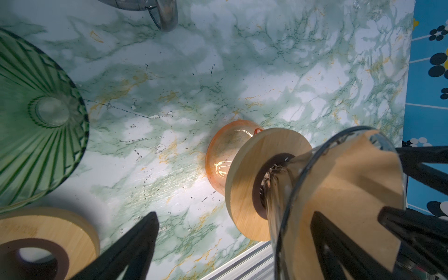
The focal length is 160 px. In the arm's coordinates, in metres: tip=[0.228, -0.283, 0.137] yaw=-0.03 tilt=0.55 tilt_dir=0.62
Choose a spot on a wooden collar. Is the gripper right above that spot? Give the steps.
Wooden collar: pixel (247, 175)
Going straight down, the gripper lands at: (190, 157)
Gap right in the picture ≈ 0.028 m
Gap up in the picture ≈ 0.011 m, after correcting for the viewing angle (in raw pixels, the point is below the landing spot)
Picture right, in the arm's axes = (cos(yaw), sin(yaw)) = (cos(-0.03), sin(-0.03)) = (1.000, -0.030)
Picture up, in the arm's axes = (-sin(yaw), cos(yaw)) = (0.030, 1.000)
Move = gap right * picture right + gap up * picture up = 0.028 * (1.000, -0.030) + 0.011 * (0.030, 1.000) = (0.028, 0.010) m
New position = tip + move = (0.228, -0.283) + (0.028, 0.010) = (0.256, -0.273) m
Length of the move = sqrt(0.028^2 + 0.010^2) = 0.030 m
Lined up (within 0.02 m)? 0.030 >= 0.02, so no
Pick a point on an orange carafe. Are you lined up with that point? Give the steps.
Orange carafe: pixel (223, 155)
Going straight down, the gripper lands at: (190, 157)
Gap right in the picture ≈ 0.045 m
Gap up in the picture ≈ -0.002 m
Picture right, in the arm's axes = (cos(yaw), sin(yaw)) = (cos(-0.03), sin(-0.03)) = (1.000, -0.030)
Picture up, in the arm's axes = (-sin(yaw), cos(yaw)) = (0.030, 1.000)
Move = gap right * picture right + gap up * picture up = 0.045 * (1.000, -0.030) + (-0.002) * (0.030, 1.000) = (0.045, -0.003) m
New position = tip + move = (0.228, -0.283) + (0.045, -0.003) = (0.273, -0.286) m
Length of the move = sqrt(0.045^2 + (-0.003)^2) = 0.045 m
Lined up (within 0.02 m)? 0.045 >= 0.02, so no
